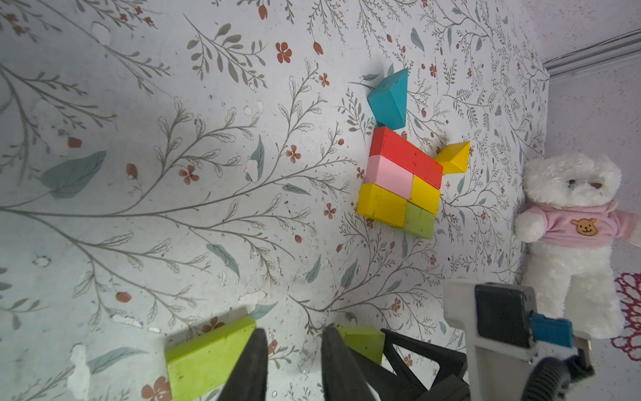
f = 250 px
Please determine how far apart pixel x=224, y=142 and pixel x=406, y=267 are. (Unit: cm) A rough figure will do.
About 25 cm, straight-line.
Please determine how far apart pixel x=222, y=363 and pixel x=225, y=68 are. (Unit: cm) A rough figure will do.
About 20 cm, straight-line.
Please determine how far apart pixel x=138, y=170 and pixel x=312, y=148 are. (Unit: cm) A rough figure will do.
About 13 cm, straight-line.
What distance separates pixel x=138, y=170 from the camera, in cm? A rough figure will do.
Approximately 15 cm.
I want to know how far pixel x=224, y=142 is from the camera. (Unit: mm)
179 mm from the camera.
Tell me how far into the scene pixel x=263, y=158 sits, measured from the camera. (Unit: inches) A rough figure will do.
Pixel x=263, y=158 sits about 8 in away.
